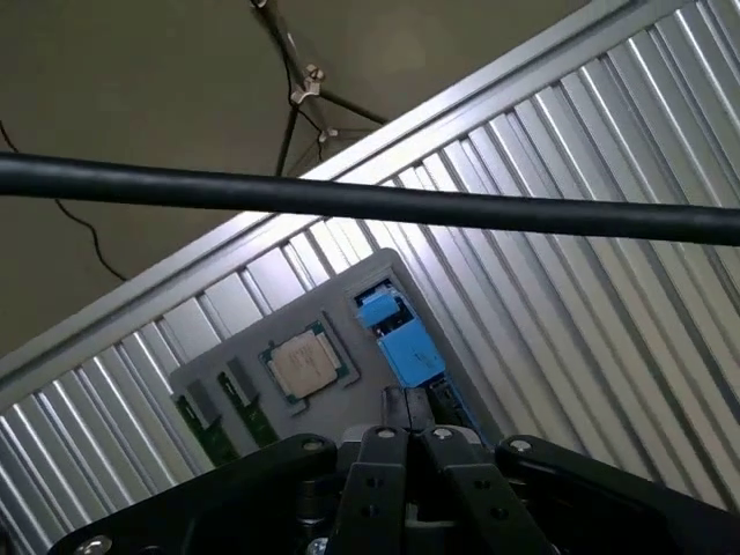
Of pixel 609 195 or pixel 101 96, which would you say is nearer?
pixel 609 195

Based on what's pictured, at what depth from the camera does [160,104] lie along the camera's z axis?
3.984 ft

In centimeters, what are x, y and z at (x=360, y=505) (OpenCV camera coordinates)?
(-0.2, 3.9, 7.8)

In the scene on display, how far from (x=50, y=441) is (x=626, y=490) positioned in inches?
17.03

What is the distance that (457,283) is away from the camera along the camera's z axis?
355 mm

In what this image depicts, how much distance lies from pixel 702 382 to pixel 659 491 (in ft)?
1.100

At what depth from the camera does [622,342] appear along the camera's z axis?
0.352 metres

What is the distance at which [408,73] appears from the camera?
1203 millimetres

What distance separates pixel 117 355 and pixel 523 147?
36.2 centimetres

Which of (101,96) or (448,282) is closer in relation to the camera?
(448,282)

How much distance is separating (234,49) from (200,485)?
1.333 m

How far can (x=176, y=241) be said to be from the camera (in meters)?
1.217

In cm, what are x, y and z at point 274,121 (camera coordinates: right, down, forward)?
(-25.1, -42.5, 120.0)

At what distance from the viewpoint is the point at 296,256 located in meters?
0.358

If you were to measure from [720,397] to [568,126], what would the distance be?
0.242 meters

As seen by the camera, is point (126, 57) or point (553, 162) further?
point (126, 57)

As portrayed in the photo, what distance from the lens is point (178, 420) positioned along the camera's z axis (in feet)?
1.206

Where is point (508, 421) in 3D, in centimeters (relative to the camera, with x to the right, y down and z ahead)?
(10.9, 11.0, 35.8)

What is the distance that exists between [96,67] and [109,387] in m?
1.201

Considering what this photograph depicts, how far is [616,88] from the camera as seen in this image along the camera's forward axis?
345mm

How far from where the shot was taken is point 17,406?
1.216 ft
